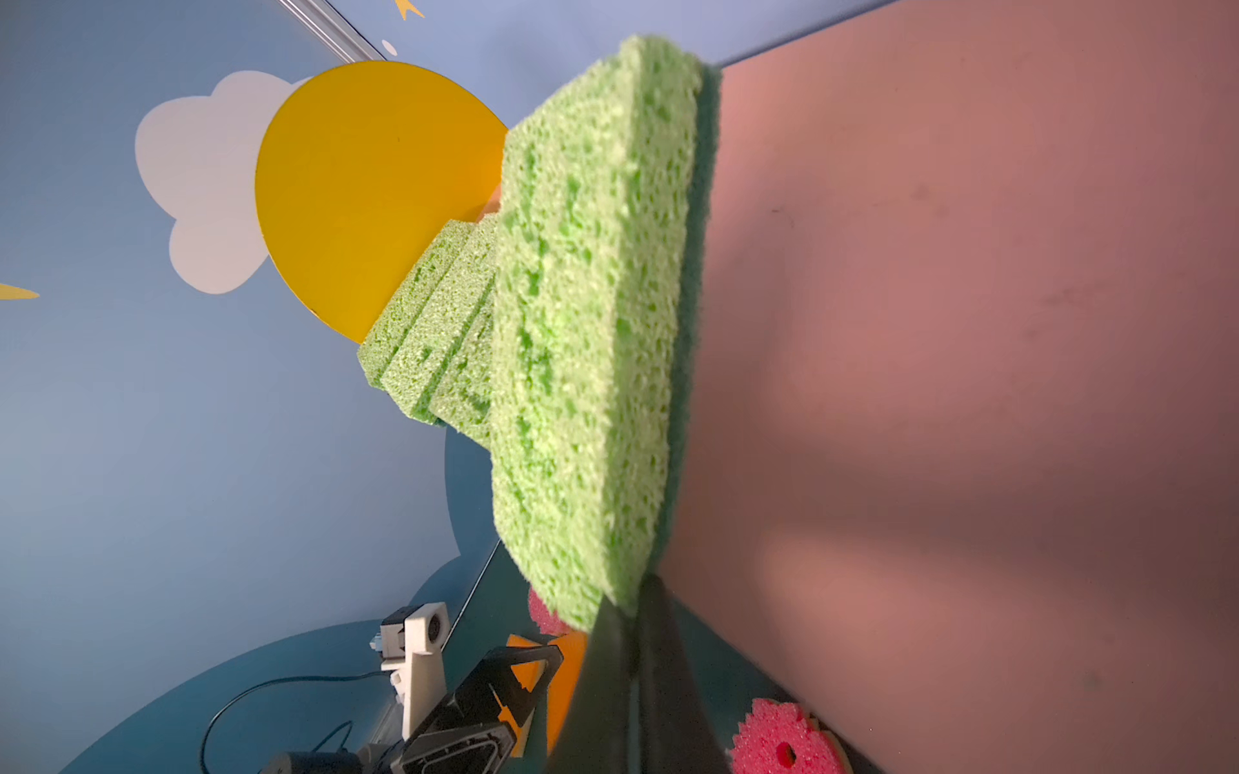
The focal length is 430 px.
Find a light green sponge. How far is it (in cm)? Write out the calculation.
Location: (402, 310)
Edge pixels: (365, 373), (457, 221)
Apparent size = √((457 − 365)² + (373 − 221)²) = 178 px
Real size ≈ 11.7 cm
Distance = focal length × real size ÷ apparent size = 430 × 11.7 ÷ 178 = 28.3 cm
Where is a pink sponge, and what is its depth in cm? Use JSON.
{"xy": [781, 743], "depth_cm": 37.5}
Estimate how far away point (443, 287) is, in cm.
26.3
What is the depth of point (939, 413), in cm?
8.7
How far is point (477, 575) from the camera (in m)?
0.857
